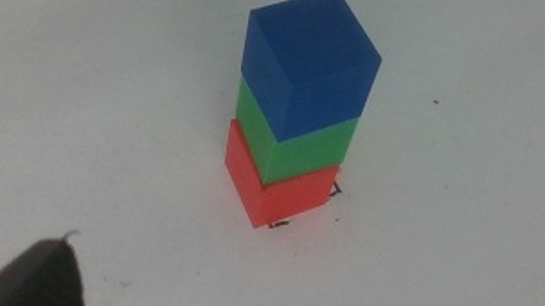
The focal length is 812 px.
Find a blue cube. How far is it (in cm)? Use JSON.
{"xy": [311, 67], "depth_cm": 38.4}
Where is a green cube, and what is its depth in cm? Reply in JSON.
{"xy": [292, 146], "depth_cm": 42.3}
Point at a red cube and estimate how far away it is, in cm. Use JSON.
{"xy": [277, 188], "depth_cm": 45.5}
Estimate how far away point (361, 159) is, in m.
0.526
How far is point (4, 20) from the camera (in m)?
0.554
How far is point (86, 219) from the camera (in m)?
0.478
